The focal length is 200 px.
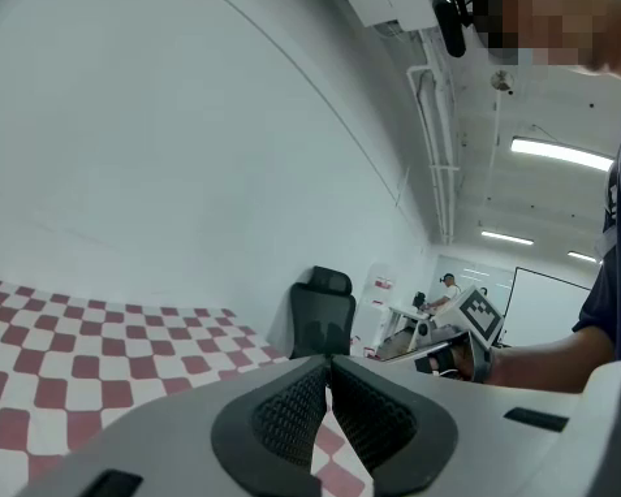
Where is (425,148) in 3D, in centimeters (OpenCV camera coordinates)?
(189.1, -170.4, 279.6)

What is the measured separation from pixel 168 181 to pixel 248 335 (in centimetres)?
65.5

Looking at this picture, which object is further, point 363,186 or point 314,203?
point 363,186

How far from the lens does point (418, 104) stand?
54.79 inches

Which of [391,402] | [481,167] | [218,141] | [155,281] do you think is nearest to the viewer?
[391,402]

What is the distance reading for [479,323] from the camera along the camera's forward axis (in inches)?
6.56

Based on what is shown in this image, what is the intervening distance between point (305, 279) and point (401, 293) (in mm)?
2623

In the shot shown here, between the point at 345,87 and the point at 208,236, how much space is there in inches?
53.80

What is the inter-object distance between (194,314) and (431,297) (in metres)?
5.166

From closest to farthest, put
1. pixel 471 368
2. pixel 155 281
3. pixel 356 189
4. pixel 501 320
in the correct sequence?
pixel 471 368 < pixel 501 320 < pixel 155 281 < pixel 356 189

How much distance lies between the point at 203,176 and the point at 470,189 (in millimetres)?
4697

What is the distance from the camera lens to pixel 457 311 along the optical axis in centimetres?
18.1

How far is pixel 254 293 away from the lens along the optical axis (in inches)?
40.12

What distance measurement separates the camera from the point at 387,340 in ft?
10.850

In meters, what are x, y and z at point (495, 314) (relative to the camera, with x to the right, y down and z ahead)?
(0.224, 0.079, 0.173)

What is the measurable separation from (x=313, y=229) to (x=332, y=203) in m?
0.257

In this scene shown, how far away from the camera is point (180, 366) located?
412 mm

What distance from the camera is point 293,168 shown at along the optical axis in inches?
41.41

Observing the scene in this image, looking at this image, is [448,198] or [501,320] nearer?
[501,320]

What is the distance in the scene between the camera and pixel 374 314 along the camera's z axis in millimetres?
1853

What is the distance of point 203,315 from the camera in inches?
29.62

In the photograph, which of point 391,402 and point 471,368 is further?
point 471,368

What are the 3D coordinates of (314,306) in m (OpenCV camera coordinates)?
(0.022, 0.369, 1.217)
